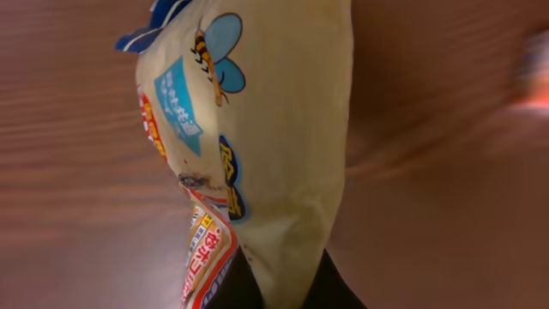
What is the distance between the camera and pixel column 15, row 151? 21.2 cm
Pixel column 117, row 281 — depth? 22.0 cm
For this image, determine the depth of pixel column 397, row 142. 25.3 cm
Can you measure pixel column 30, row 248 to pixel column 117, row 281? 7.0 cm
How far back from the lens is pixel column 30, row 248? 21.2 cm
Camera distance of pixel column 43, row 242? 21.4 cm
